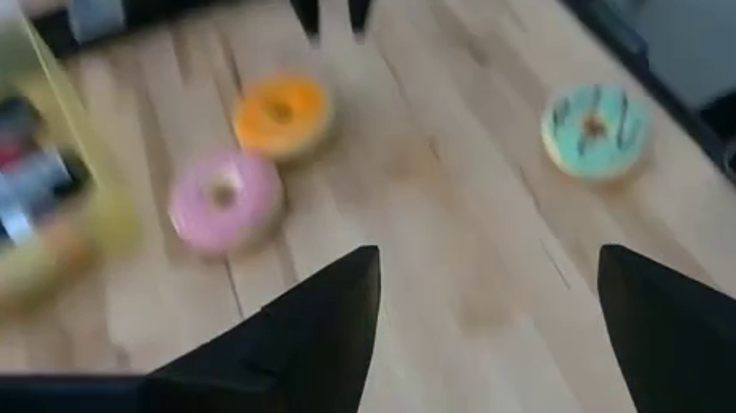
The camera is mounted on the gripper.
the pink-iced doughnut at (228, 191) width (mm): 80
